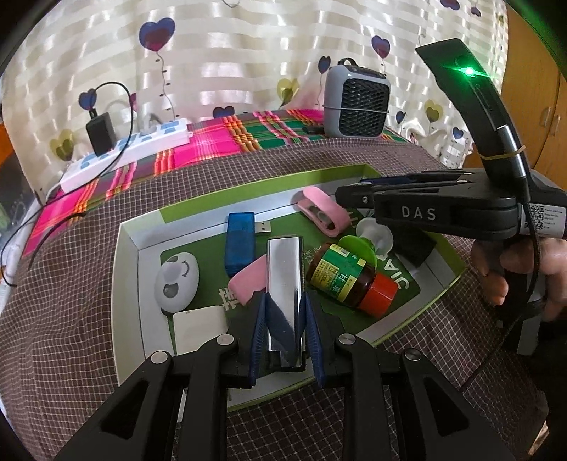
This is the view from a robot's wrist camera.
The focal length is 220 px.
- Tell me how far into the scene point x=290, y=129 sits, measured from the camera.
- About 13.6 inches.
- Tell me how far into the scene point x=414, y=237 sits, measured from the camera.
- About 6.1 inches.
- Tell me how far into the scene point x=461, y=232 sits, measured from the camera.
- About 2.9 inches.
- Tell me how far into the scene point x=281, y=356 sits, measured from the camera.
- About 4.1 inches.
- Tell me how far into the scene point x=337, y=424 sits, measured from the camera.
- About 3.6 inches.
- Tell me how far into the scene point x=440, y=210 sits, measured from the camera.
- About 3.1 inches.
